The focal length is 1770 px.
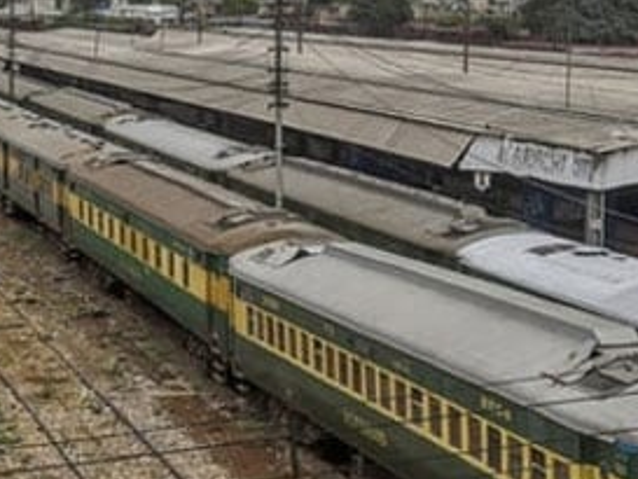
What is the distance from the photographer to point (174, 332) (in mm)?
33157

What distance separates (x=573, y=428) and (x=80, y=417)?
43.5 feet

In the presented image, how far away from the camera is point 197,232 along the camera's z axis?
28.2m

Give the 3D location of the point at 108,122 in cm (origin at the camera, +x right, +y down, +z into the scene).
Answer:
(-606, -337, 5181)

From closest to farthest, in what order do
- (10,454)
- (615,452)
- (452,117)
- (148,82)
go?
1. (615,452)
2. (10,454)
3. (452,117)
4. (148,82)

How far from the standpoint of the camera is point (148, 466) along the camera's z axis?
80.2 feet

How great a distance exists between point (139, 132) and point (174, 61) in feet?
110

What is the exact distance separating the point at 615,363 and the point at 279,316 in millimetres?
7920

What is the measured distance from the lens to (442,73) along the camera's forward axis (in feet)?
233

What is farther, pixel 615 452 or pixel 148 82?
pixel 148 82

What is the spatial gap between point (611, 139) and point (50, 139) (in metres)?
15.1

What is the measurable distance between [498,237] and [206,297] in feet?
15.9

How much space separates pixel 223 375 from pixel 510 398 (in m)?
11.7

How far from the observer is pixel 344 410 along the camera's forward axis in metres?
21.4

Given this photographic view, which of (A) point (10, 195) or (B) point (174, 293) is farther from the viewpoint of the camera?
(A) point (10, 195)

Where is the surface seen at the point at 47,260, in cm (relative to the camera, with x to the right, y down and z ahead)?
(-653, 51, 4333)

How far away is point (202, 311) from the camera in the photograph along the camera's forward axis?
92.2ft

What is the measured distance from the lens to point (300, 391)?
23088 millimetres

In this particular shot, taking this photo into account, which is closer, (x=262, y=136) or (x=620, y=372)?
(x=620, y=372)

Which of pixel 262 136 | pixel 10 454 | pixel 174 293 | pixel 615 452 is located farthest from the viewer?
pixel 262 136

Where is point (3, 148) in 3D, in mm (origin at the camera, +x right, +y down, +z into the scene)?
(-8495, -2455, 48579)

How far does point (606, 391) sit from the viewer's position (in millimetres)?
16154

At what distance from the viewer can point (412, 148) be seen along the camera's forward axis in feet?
138
